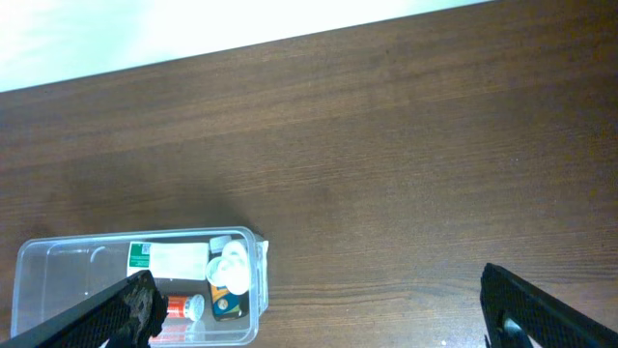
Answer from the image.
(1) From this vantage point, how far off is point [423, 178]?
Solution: 452 millimeters
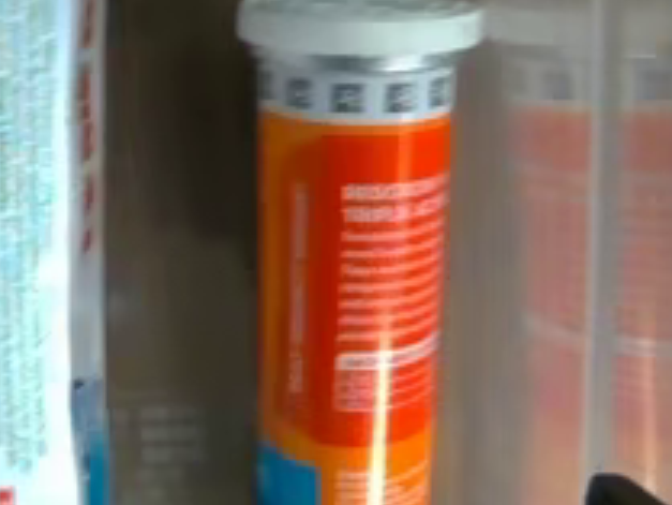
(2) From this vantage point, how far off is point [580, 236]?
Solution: 184 millimeters
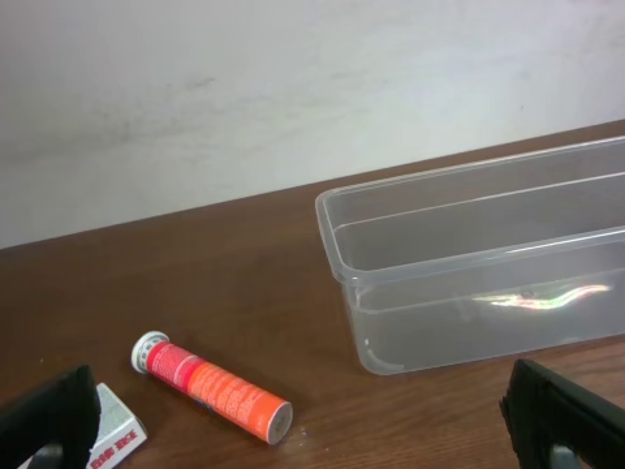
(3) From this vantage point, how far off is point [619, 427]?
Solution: 64 millimeters
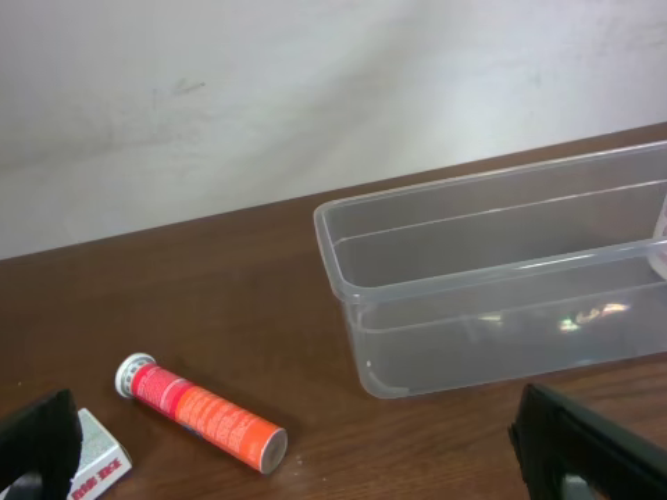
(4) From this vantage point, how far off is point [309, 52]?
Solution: 549 millimeters
